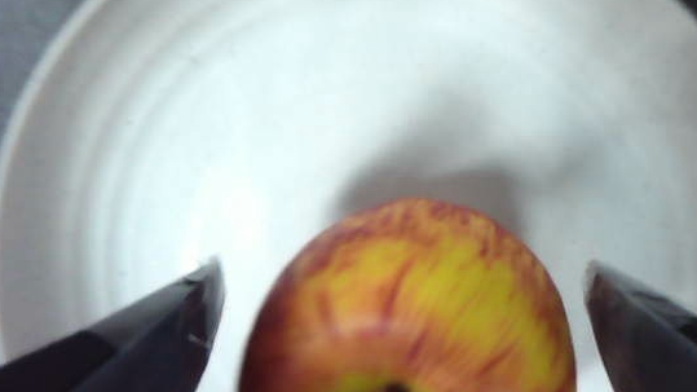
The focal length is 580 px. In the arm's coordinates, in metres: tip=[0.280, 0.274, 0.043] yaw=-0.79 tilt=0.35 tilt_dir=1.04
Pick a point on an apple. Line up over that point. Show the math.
Apple: at (410, 353)
Going straight down, the gripper lands at: (406, 277)
Offset right in the image ~ 0.004 m
Offset up in the image ~ -0.004 m
Image right, in the arm's axes = (cos(yaw), sin(yaw)) = (cos(-0.79), sin(-0.79)) = (0.704, -0.710)
Image up, in the arm's axes = (-sin(yaw), cos(yaw)) = (0.710, 0.704)
Move = offset right * image right + offset up * image up = 0.004 * (0.704, -0.710) + (-0.004) * (0.710, 0.704) = (0.000, -0.006) m
Target = tip + move = (0.280, 0.274) + (0.000, -0.006) = (0.280, 0.268) m
Length of the move = sqrt(0.000**2 + (-0.006)**2) = 0.006 m
Lined up already (within 0.02 m)? 0.006 < 0.02, so yes
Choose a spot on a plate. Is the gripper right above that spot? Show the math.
Plate: at (373, 51)
Going straight down, the gripper lands at: (406, 277)
Offset right in the image ~ -0.012 m
Offset up in the image ~ 0.056 m
Image right, in the arm's axes = (cos(yaw), sin(yaw)) = (cos(-0.79), sin(-0.79)) = (0.704, -0.710)
Image up, in the arm's axes = (-sin(yaw), cos(yaw)) = (0.710, 0.704)
Move = offset right * image right + offset up * image up = -0.012 * (0.704, -0.710) + 0.056 * (0.710, 0.704) = (0.031, 0.048) m
Target = tip + move = (0.280, 0.274) + (0.031, 0.048) = (0.311, 0.322) m
Length of the move = sqrt(0.031**2 + 0.048**2) = 0.057 m
Lined up (within 0.02 m)? 0.057 >= 0.02, so no
